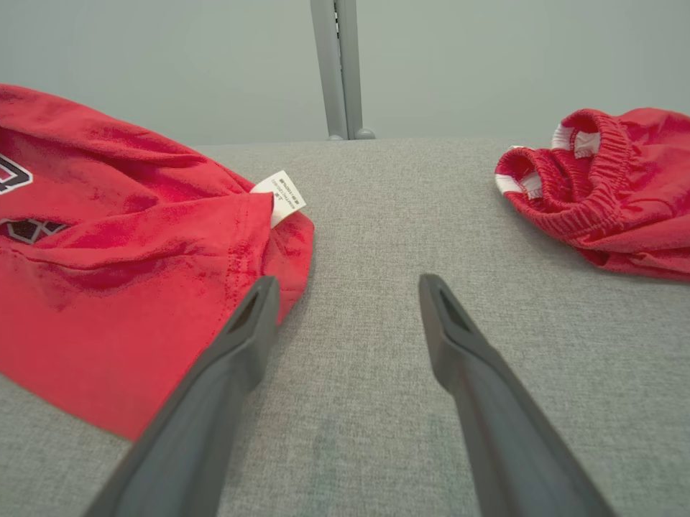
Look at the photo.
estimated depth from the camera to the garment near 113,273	18 cm
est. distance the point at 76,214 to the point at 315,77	51 cm
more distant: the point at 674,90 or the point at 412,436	the point at 674,90
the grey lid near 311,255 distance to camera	not found
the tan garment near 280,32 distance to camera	not in frame
